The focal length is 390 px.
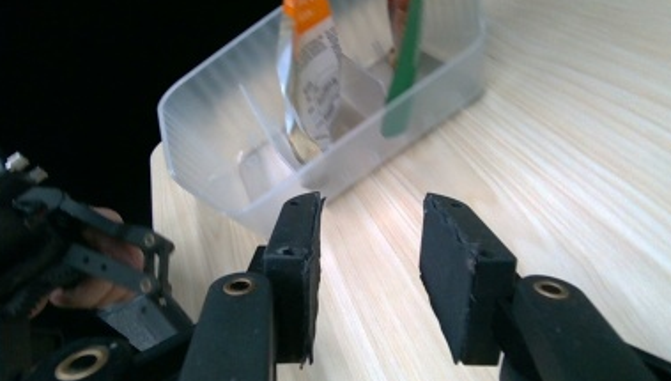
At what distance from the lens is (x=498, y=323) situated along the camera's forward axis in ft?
0.236

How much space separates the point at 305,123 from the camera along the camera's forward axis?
0.261m

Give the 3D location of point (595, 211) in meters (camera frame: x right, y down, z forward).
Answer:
(0.144, 0.012, 0.211)

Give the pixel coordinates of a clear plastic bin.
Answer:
(227, 171)

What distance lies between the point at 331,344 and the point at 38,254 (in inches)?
6.38

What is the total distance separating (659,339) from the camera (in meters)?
0.167

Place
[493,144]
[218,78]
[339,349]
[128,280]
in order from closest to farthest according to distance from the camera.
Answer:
1. [128,280]
2. [339,349]
3. [493,144]
4. [218,78]

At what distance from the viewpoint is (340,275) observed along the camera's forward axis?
25.8 centimetres

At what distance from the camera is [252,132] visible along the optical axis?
0.375 meters

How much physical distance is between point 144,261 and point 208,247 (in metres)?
0.138

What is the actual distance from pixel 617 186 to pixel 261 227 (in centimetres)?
22.2

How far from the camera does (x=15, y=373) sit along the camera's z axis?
0.563 ft

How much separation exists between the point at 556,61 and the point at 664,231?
0.152 meters

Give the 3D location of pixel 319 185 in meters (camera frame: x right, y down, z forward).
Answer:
(-0.011, -0.004, 0.275)

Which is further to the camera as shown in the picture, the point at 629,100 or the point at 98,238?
the point at 629,100

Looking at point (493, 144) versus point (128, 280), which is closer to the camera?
point (128, 280)

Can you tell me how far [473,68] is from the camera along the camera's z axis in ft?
0.888

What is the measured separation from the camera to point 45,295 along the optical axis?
0.190m
